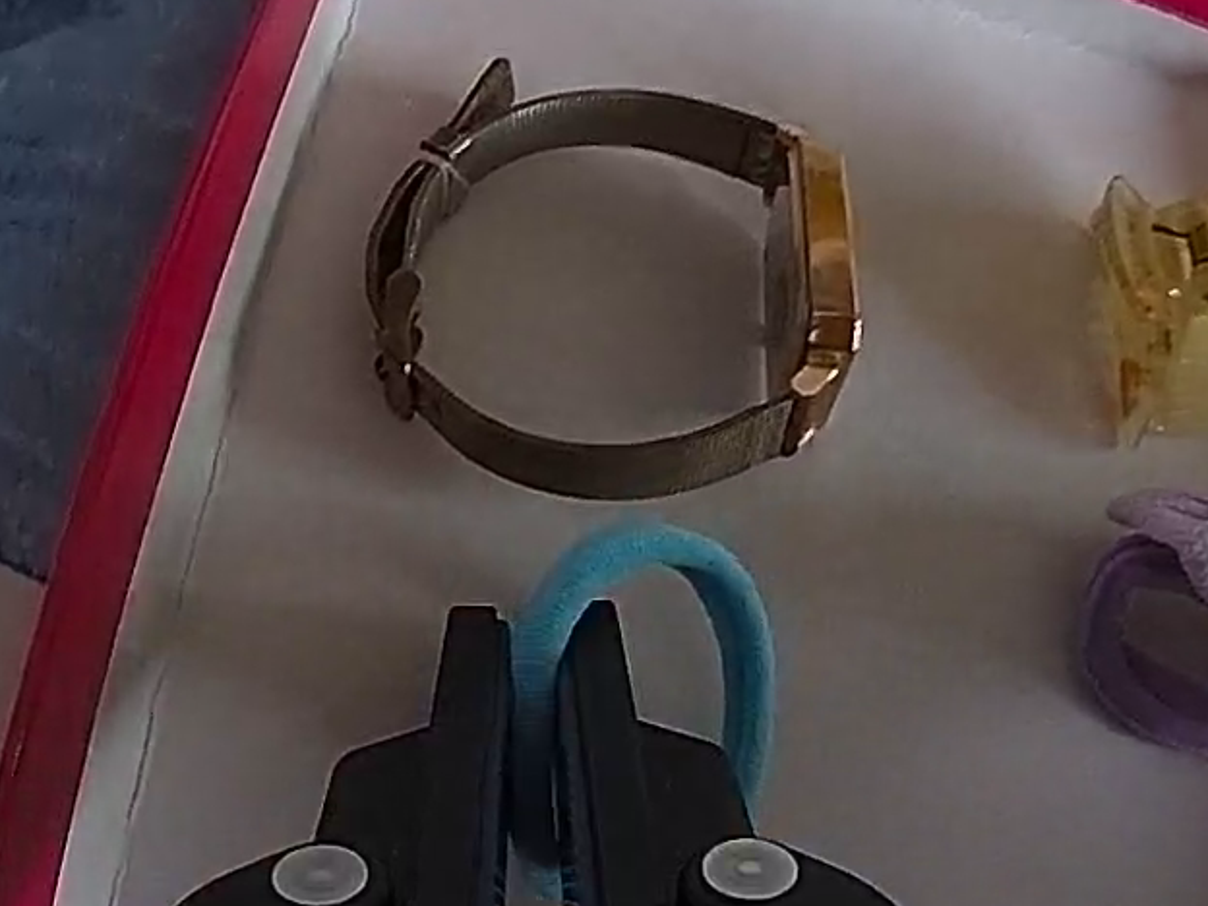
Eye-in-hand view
If the camera pans steadily, which direction, right or left, makes the watch drop out of view soonest?
=> Left.
The watch gets reached by a sideways scan starting at the image centre if the scan goes which way, right or left?
=> Right.
